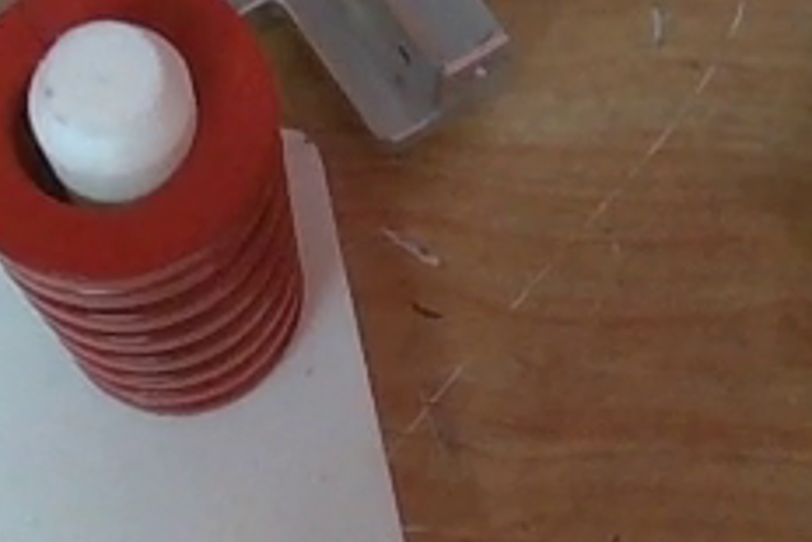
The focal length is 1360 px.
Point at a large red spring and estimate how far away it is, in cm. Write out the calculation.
Pixel: (169, 295)
Endpoints: (19, 282), (273, 84)
Size in the image = √((273 - 19)² + (282 - 84)²) = 322 px
Actual size ≈ 2.8 cm
Distance = focal length · actual size / size in the image = 1360 · 2.8 / 322 = 11.8 cm
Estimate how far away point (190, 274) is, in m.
0.120
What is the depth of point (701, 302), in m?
0.179
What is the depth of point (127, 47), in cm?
11.0
